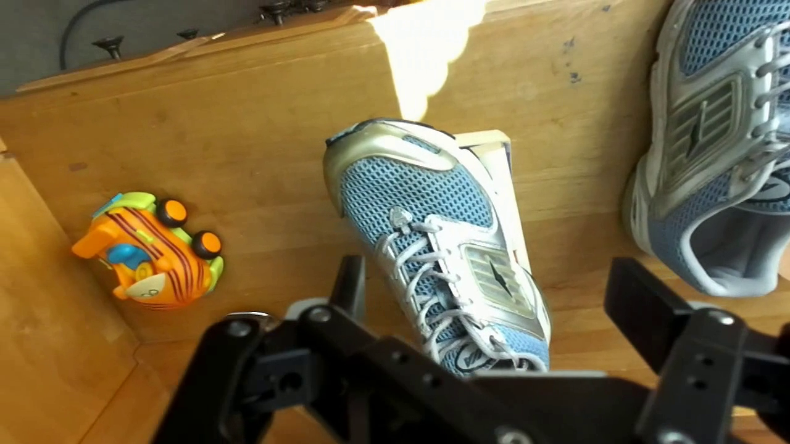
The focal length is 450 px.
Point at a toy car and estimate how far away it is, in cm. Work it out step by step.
Pixel: (162, 246)
Edge pixels: (101, 207), (200, 296)
Size in the image = √((200 - 101)² + (296 - 207)²) = 133 px
Real size ≈ 11.7 cm
Distance = focal length × real size / size in the image = 450 × 11.7 / 133 = 39.6 cm
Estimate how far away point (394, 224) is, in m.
0.302
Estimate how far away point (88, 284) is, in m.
0.490
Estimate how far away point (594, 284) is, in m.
0.447
